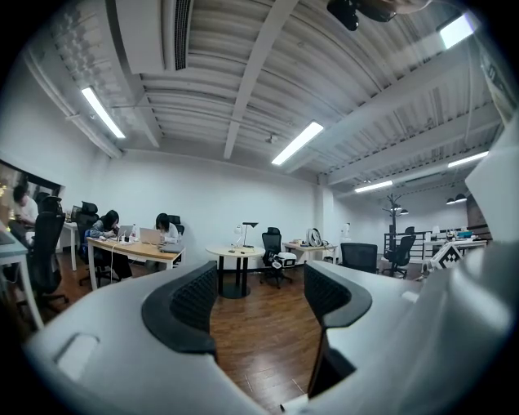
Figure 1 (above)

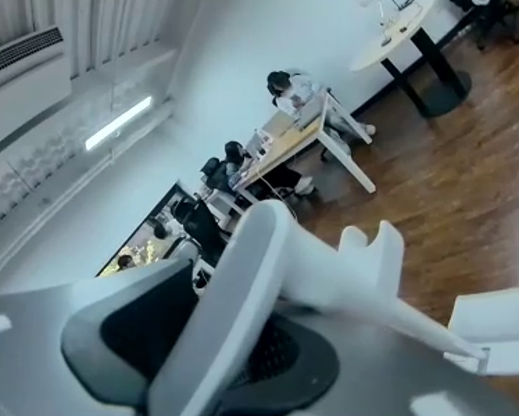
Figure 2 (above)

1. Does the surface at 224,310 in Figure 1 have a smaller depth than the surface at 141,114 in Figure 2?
Yes.
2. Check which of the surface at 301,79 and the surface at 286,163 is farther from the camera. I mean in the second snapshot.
surface at 286,163
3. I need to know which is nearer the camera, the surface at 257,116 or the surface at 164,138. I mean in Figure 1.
surface at 257,116
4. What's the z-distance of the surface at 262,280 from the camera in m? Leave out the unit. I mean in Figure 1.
2.28
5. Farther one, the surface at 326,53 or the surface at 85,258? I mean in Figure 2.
surface at 85,258
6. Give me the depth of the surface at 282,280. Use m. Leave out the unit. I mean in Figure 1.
2.26
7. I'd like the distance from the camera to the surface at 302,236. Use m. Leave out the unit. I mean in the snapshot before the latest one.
3.26
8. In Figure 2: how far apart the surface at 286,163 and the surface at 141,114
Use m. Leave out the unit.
2.59
